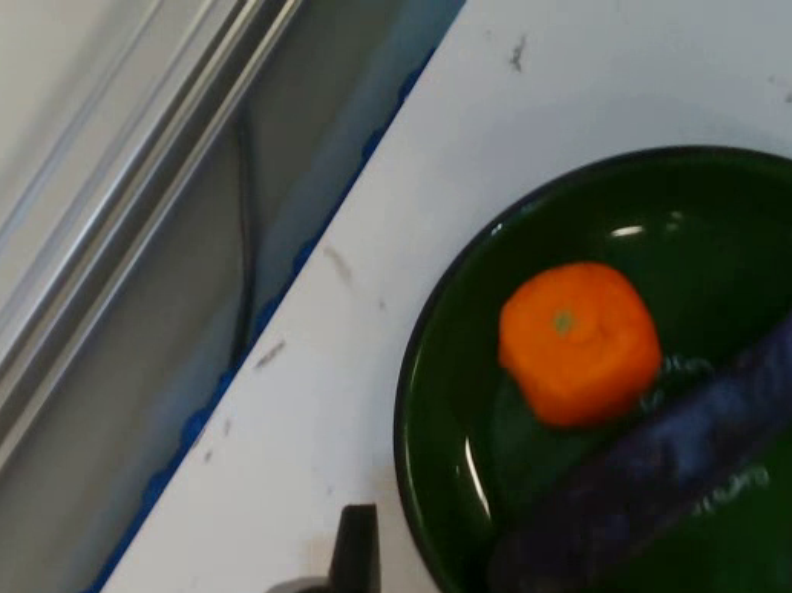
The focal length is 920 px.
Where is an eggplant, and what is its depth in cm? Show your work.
Position in the image: (685, 445)
Endpoints: (681, 396), (738, 469)
Size in pixels = sqrt((738 - 681)**2 + (469 - 396)**2) = 93 px
Actual size ~ 3.3 cm
Depth = focal length * actual size / size in pixels = 920 * 3.3 / 93 = 32.6 cm
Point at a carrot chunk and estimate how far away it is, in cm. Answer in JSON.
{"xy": [579, 340], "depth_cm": 35.0}
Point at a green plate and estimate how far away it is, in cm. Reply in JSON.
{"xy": [745, 230], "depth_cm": 38.4}
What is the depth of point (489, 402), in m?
0.400
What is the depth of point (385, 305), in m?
0.427
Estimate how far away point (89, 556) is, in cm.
72.9
